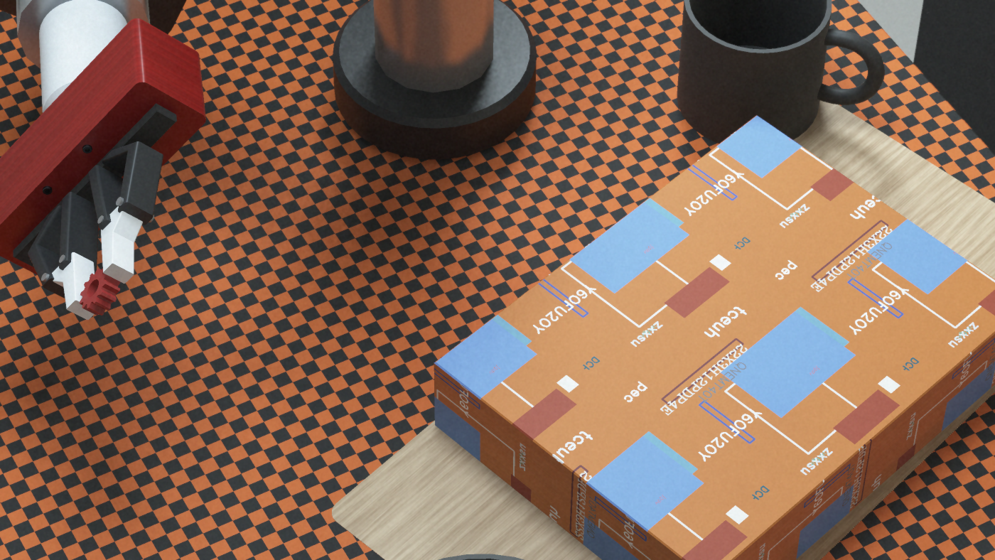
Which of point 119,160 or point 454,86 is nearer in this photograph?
point 119,160

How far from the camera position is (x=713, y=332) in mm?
1600

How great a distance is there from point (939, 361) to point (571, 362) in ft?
0.65

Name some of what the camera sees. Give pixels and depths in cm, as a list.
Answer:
- gear [99, 293]: 145.1 cm

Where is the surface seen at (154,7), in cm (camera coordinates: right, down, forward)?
(-19.2, -15.2, 165.5)

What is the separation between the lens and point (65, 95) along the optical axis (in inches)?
60.50

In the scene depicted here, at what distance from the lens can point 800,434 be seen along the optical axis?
1.56 meters

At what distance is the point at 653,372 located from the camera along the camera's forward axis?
1.58 meters

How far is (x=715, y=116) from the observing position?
1752 mm

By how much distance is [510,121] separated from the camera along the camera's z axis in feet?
5.77

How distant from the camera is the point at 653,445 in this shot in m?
1.55

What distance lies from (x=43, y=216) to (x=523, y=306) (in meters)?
0.27

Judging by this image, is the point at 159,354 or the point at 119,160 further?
the point at 159,354

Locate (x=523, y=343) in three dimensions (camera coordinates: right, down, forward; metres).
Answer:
(0.014, 0.034, 1.594)

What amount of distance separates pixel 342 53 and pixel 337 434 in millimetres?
261

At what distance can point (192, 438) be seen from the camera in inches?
63.87

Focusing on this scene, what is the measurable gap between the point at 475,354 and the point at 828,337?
7.51 inches

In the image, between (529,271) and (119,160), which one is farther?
(529,271)
